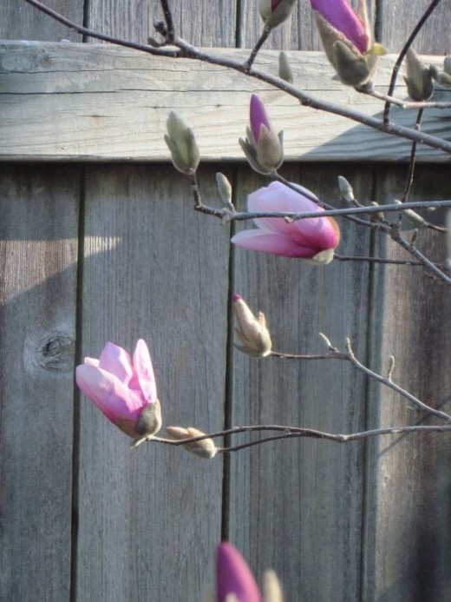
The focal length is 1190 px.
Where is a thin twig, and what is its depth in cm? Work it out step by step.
Pixel: (412, 159)
Endpoints: (405, 201), (421, 109)
Span in the image = sqrt((421 - 405)**2 + (201 - 109)**2) = 93 px
Actual span ~ 6.7 cm
Distance = focal length * actual span / span in the image = 1190 * 6.7 / 93 = 85.7 cm
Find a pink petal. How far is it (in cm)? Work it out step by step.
Pixel: (272, 244)
Endpoints: (233, 236), (316, 253)
Span in the image = sqrt((316 - 233)**2 + (253 - 236)**2) = 85 px
Actual span ~ 6.1 cm
Distance = focal length * actual span / span in the image = 1190 * 6.1 / 85 = 85.4 cm
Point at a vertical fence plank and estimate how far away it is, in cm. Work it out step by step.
Pixel: (188, 357)
Endpoints: (147, 597), (157, 169)
Span in the image = sqrt((157 - 147)**2 + (597 - 169)**2) = 428 px
Actual span ~ 42.9 cm
Distance = focal length * actual span / span in the image = 1190 * 42.9 / 428 = 119.3 cm
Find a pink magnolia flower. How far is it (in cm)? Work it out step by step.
Pixel: (292, 233)
Endpoints: (247, 208), (336, 245)
Span in the image = sqrt((336 - 247)**2 + (245 - 208)**2) = 96 px
Actual span ~ 7.0 cm
Distance = focal length * actual span / span in the image = 1190 * 7.0 / 96 = 86.8 cm
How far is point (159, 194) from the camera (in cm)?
118.2
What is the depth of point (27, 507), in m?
1.18
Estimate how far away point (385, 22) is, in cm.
119.7
